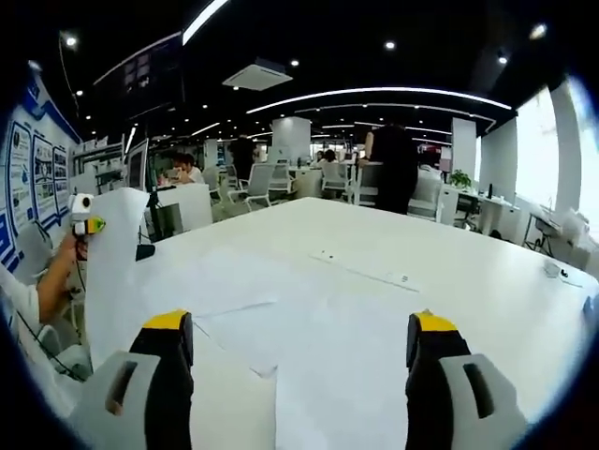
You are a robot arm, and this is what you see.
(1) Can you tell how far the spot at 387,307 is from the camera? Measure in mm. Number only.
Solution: 317
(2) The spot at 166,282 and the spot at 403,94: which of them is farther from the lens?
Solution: spot at 403,94
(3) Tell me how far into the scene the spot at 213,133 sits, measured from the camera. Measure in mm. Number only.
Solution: 4937
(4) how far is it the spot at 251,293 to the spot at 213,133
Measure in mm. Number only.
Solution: 5932
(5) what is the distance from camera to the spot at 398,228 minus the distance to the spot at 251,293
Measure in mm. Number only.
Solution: 341
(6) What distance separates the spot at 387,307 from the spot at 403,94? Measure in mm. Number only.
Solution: 5513
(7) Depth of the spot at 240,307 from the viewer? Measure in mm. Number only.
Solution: 323
